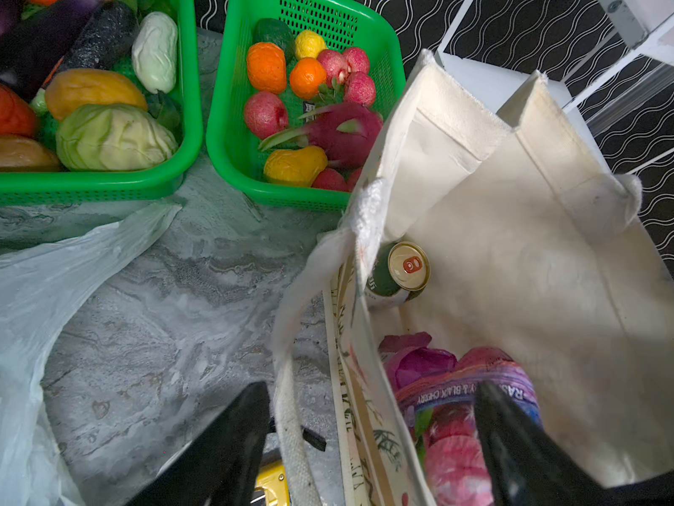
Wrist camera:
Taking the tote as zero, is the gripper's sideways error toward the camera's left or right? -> left
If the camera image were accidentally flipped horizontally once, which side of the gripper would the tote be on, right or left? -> left
